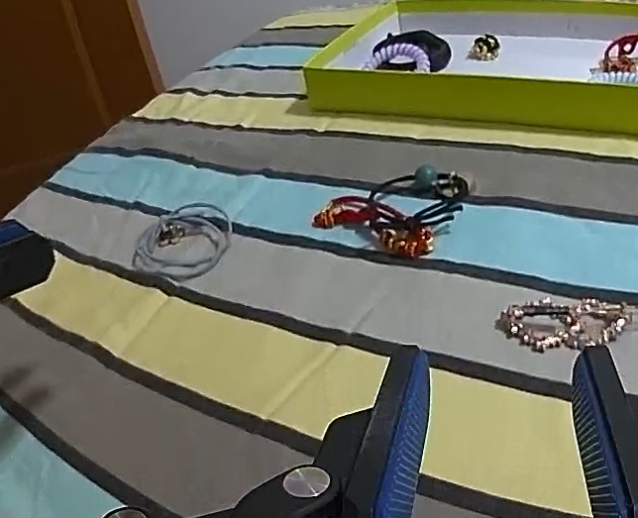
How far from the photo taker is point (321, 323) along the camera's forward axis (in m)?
0.266

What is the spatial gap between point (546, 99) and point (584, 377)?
10.43 inches

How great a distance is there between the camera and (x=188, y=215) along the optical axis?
36.6cm

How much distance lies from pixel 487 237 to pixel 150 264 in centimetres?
18.6

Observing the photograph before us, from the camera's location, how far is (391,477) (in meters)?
0.087

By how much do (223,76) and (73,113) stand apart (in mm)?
858

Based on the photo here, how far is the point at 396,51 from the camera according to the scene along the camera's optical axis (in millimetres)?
423

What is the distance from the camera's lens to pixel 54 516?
8.55 inches

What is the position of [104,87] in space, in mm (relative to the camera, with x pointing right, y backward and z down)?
(-468, -1197, -339)

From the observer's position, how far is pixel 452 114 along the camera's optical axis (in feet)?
1.214

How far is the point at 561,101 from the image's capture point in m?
0.322

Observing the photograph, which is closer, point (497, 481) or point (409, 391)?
point (409, 391)

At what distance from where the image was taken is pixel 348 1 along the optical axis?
1372 mm

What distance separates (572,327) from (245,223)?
190 millimetres

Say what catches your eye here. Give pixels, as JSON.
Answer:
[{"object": "rose-gold beaded bracelet", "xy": [567, 322]}]

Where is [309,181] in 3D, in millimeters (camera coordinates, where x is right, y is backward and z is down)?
(-6, -360, -45)

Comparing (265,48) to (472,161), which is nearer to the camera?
(472,161)

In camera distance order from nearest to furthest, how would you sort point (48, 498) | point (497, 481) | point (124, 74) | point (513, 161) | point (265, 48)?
1. point (497, 481)
2. point (48, 498)
3. point (513, 161)
4. point (265, 48)
5. point (124, 74)
